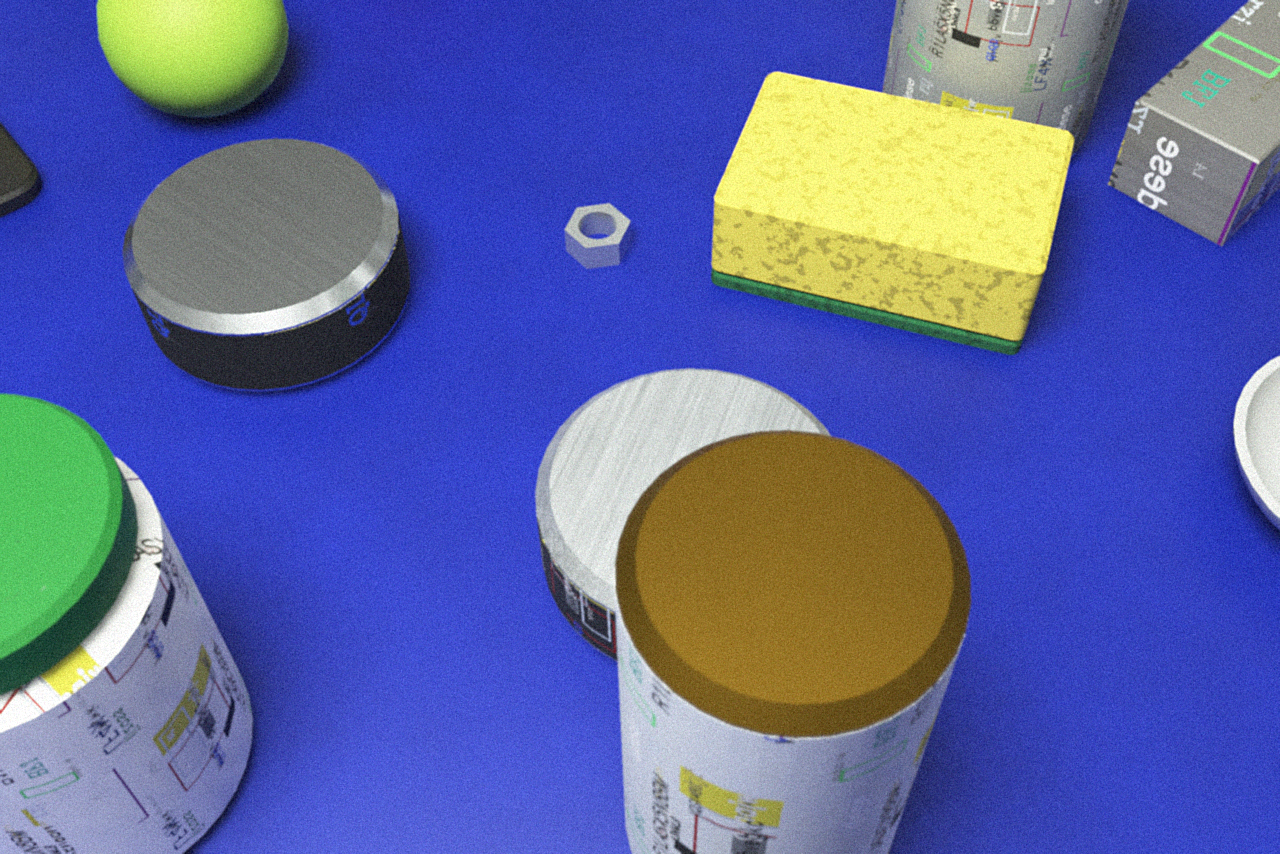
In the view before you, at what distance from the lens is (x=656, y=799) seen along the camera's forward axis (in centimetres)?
29.3

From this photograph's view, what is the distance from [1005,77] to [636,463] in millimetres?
186

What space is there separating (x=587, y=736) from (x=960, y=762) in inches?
3.81

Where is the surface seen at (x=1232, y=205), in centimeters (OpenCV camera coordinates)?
(19.4, -7.2, 46.2)

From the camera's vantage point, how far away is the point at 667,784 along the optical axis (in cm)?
28.1

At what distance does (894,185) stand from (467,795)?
0.223m

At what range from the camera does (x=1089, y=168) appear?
499 millimetres

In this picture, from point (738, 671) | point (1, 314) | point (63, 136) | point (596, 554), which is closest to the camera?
point (738, 671)

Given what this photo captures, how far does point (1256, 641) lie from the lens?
15.15 inches

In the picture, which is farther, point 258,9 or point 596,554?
point 258,9

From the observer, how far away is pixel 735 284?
46.2 centimetres

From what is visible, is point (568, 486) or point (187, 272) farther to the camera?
point (187, 272)

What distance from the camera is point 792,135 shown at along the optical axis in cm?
45.2

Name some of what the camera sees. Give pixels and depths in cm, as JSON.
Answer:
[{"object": "nut", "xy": [597, 224], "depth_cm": 47.9}]

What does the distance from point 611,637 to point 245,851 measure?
0.346 feet

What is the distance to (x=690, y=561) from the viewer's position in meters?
0.259

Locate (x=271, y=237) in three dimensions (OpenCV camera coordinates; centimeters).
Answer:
(-11.3, -5.8, 43.3)

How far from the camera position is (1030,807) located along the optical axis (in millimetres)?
357
